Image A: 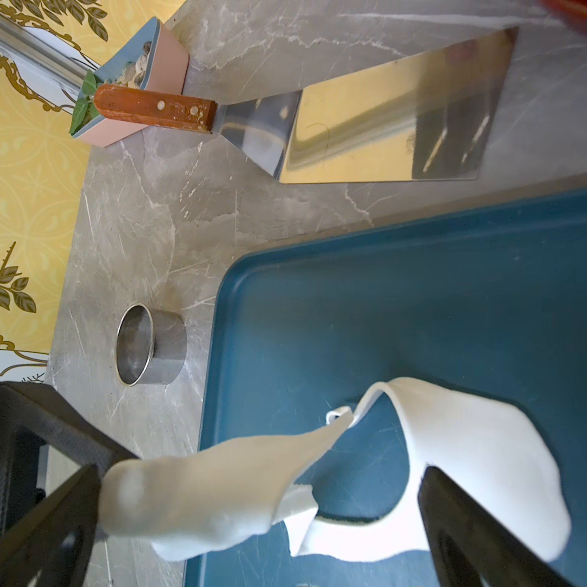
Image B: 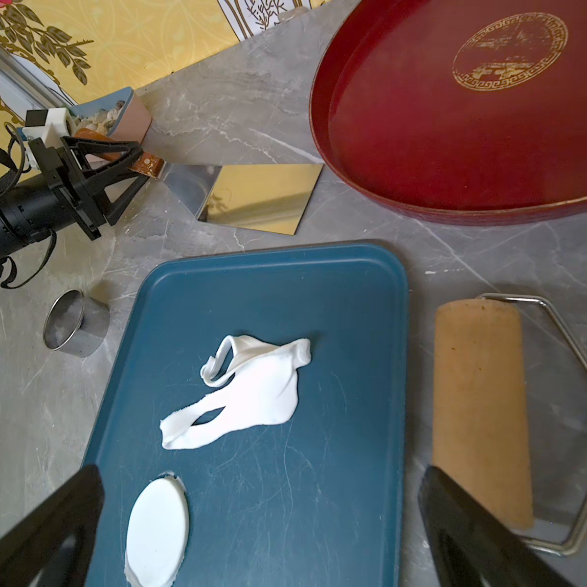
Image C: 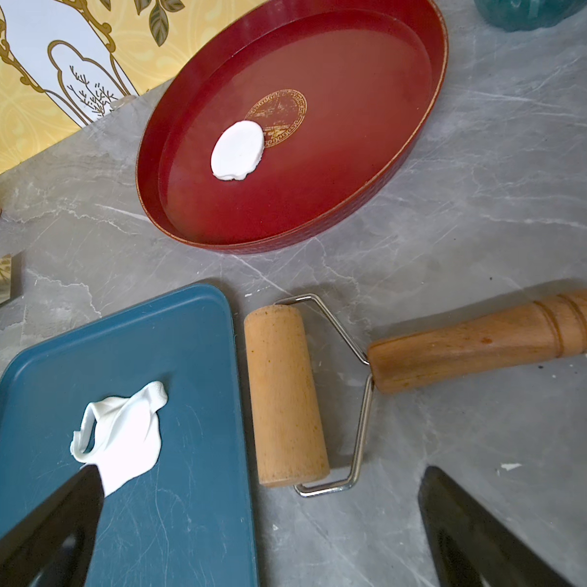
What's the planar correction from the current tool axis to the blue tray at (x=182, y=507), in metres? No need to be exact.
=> left by 0.05, down by 0.13
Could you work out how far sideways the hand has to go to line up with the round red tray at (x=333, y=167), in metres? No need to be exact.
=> right by 0.06
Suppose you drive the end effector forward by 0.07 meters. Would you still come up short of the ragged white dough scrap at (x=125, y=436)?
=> yes
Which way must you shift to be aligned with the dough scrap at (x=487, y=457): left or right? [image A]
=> right
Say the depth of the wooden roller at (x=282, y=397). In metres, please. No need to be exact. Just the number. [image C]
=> 0.19
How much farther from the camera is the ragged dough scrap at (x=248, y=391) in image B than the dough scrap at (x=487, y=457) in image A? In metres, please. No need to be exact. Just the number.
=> 0.12
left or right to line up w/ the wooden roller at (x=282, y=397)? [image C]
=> right
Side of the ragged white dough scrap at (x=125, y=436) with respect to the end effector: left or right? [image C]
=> left
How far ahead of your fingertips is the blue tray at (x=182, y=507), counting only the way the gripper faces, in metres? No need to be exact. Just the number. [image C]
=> 0.08
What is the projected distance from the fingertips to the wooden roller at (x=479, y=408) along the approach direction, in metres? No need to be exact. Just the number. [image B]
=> 0.05
